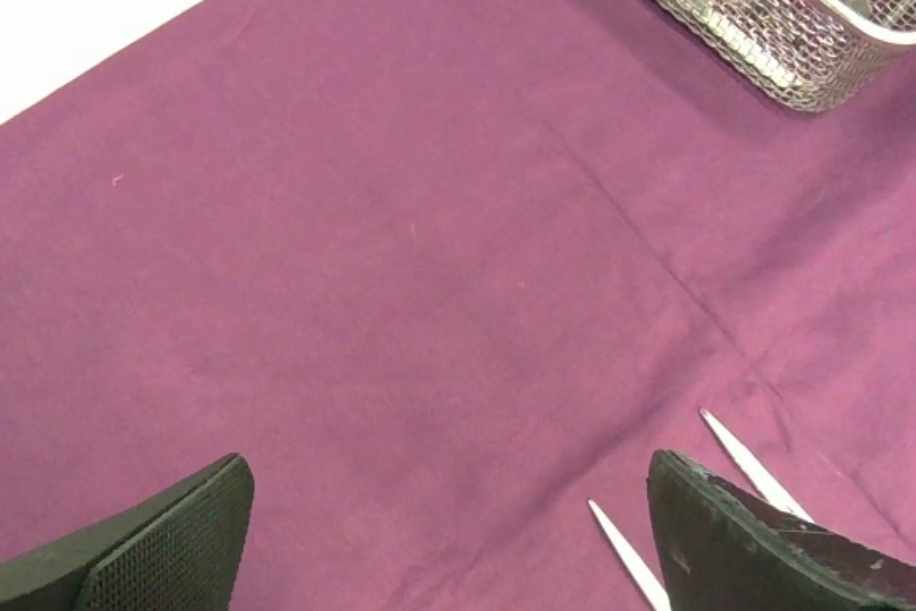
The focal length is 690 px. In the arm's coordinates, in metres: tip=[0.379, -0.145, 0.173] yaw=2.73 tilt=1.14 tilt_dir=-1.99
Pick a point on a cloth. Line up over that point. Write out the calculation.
Cloth: at (394, 244)
Going straight down, the gripper lands at: (442, 519)
Error right in the image: about -0.022 m
Error up in the image: about 0.126 m
Image right, in the arm's axes = (cos(yaw), sin(yaw)) = (cos(2.73), sin(2.73)) = (-0.916, 0.400)
Image up, in the arm's axes = (-sin(yaw), cos(yaw)) = (-0.400, -0.916)
Move = error right * image right + error up * image up = -0.022 * (-0.916, 0.400) + 0.126 * (-0.400, -0.916) = (-0.030, -0.124) m
New position = tip + move = (0.379, -0.145) + (-0.030, -0.124) = (0.349, -0.269) m
Length of the move = sqrt((-0.030)^2 + (-0.124)^2) = 0.128 m
Lined up before the move (within 0.02 m)? 0.128 >= 0.02, so no
